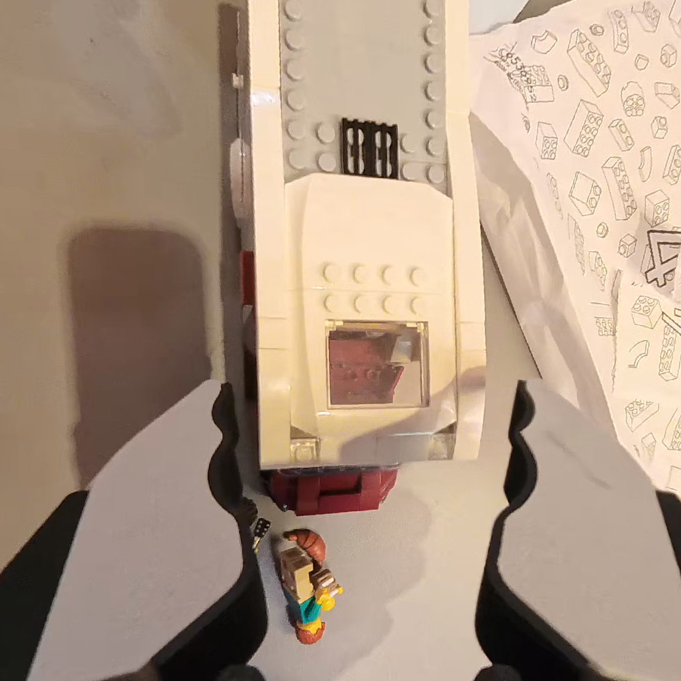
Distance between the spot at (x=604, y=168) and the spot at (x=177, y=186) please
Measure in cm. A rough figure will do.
20 cm

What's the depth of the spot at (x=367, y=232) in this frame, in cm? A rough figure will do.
14 cm

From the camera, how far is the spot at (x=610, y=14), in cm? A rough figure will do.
26 cm

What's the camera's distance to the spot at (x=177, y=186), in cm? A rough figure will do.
21 cm

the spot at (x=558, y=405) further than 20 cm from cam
No

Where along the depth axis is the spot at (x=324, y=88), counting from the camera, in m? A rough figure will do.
0.15 m

